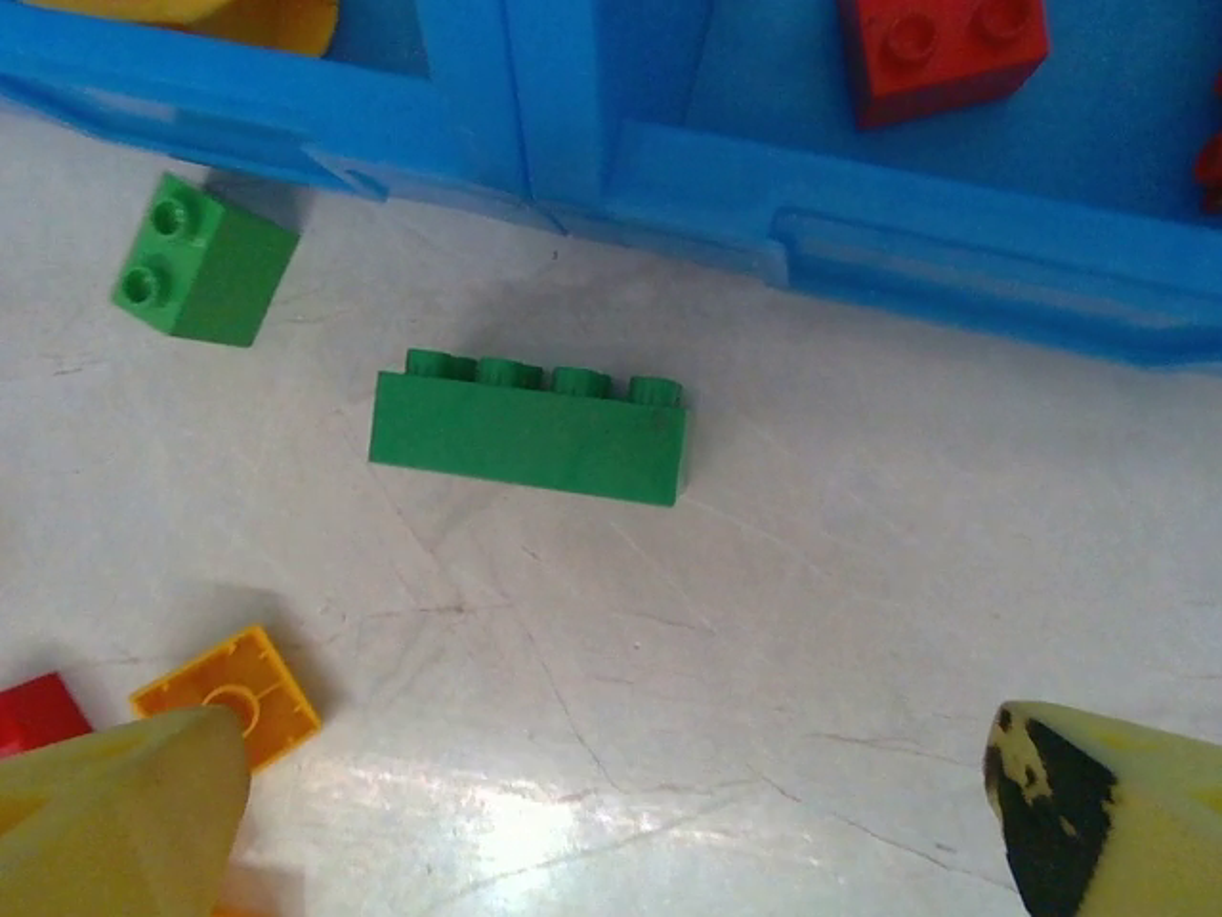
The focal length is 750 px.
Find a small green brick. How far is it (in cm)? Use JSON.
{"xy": [205, 266], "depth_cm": 16.3}
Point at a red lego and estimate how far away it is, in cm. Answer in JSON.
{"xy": [927, 58], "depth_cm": 13.6}
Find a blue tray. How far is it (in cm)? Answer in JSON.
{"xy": [690, 132], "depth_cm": 11.2}
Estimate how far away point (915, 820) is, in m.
0.169
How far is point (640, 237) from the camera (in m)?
0.162
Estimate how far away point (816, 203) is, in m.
0.109
